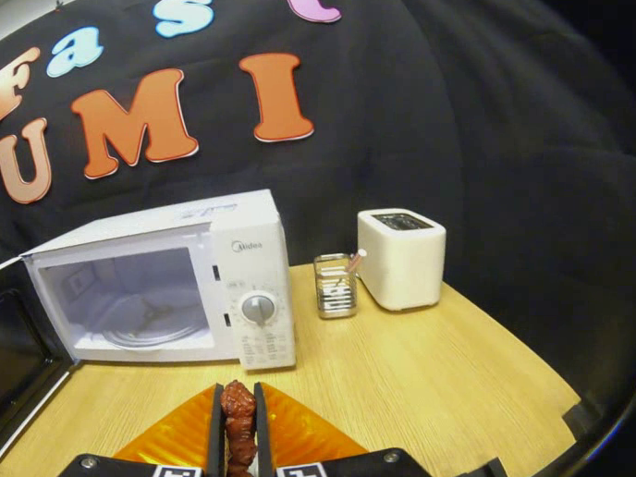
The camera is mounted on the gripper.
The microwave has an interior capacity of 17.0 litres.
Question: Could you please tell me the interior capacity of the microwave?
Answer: 17.0 litres

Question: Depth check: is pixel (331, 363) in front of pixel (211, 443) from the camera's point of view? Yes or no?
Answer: no

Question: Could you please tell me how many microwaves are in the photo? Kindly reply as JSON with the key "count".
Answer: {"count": 1}

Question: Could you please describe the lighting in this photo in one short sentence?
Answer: The scene is brightly lit, with the pale tabletop and white objects standing out clearly against the dark backdrop.

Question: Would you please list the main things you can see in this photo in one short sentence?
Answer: I can see an open white microwave, a patterned glass, a white box-shaped appliance, a wooden table, a black backdrop with colourful letters, and a gripper holding a reddish-brown item.

